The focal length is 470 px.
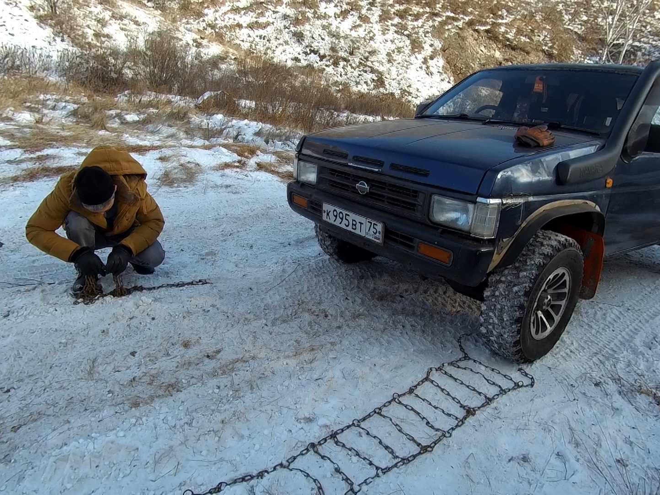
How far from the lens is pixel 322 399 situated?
2.51 meters

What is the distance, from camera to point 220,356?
279 cm

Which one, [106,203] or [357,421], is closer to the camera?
[357,421]

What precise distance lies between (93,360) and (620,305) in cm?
394

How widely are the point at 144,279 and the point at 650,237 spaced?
4.03 meters

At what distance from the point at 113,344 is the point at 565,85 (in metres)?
3.60

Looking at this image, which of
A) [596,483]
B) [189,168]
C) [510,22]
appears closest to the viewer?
[596,483]

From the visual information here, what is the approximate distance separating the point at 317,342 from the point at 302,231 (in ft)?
7.03

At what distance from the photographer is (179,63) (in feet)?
39.5

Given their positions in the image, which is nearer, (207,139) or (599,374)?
(599,374)

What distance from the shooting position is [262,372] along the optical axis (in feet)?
8.78

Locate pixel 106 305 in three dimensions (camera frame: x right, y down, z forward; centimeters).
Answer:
(-152, 39, 318)

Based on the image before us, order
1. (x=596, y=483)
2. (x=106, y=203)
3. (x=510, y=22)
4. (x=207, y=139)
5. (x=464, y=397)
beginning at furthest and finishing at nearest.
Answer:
(x=510, y=22), (x=207, y=139), (x=106, y=203), (x=464, y=397), (x=596, y=483)

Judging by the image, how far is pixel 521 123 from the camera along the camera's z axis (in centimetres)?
339

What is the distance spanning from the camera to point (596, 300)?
395 cm

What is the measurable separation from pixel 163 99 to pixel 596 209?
940 centimetres

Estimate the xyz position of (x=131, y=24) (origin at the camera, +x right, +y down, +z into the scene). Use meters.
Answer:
(-7.05, -7.93, 16.60)

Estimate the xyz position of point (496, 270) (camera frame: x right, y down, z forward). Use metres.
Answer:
(0.96, 0.13, 2.70)

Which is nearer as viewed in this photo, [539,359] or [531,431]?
[531,431]

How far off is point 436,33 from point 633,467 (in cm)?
2396

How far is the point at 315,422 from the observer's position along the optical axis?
2.35 m

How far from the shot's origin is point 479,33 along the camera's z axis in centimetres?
2360

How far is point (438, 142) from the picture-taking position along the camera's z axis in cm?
286
